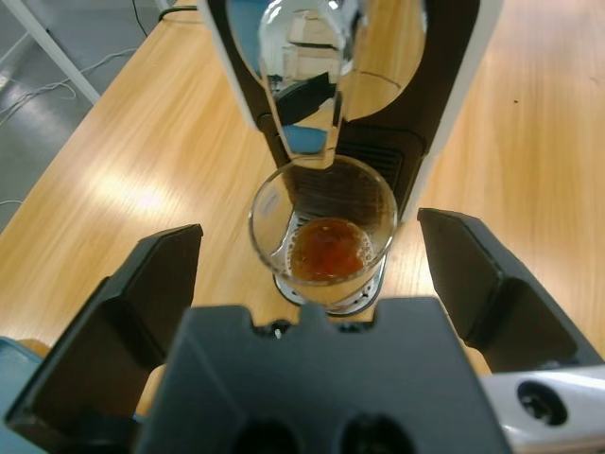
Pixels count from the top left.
**Question:** What depth does the camera see the surface at (86, 50) at in centimetres? Digits only.
**Answer:** 182.9

**Question:** Determine the additional camera distance of the surface at (41, 101) over the surface at (440, 232). Report lengths in centimetres. Digits only.
**Answer:** 156.8

**Question:** Would the surface at (476, 30) be farther from the viewpoint than the surface at (524, 423)? (yes/no)
**Answer:** yes

**Question:** What's the 3D distance the surface at (372, 139) to the surface at (375, 178) in centimetres? Digits only.
**Answer:** 1.8

**Question:** Looking at this photo, what's the depth of the surface at (375, 178) in centimetres? Digits only.
**Answer:** 13.8

**Question:** Say how far the surface at (41, 101) is from the surface at (476, 30). Report lengths in centimetres. Digits only.
**Answer:** 246.8

